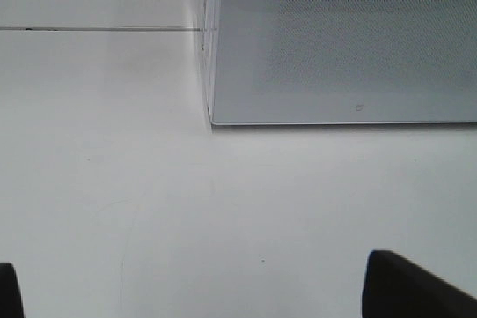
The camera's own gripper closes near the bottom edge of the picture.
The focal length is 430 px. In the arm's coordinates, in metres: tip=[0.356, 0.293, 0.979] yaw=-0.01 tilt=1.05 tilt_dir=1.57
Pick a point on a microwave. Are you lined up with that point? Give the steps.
Microwave: pixel (288, 62)
Spot straight below the gripper: below the picture
Gap right in the picture ≈ 0.102 m
Gap up in the picture ≈ 0.350 m
Picture right, in the arm's axes = (cos(yaw), sin(yaw)) = (cos(-0.01), sin(-0.01)) = (1.000, -0.010)
Picture up, in the arm's axes = (-sin(yaw), cos(yaw)) = (0.010, 1.000)
Move = gap right × picture right + gap up × picture up = 0.102 × (1.000, -0.010) + 0.350 × (0.010, 1.000) = (0.105, 0.349) m
New position = tip + move = (0.356, 0.293) + (0.105, 0.349) = (0.461, 0.642) m
Distance to move = √(0.105² + 0.349²) = 0.364 m
Lined up (within 0.02 m)? 0.364 ≥ 0.02, so no
